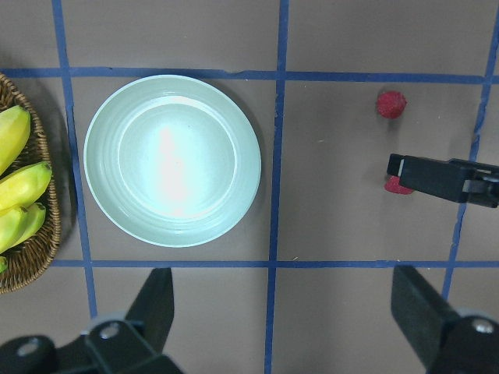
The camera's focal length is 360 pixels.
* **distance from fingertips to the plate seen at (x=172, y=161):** 0.293 m.
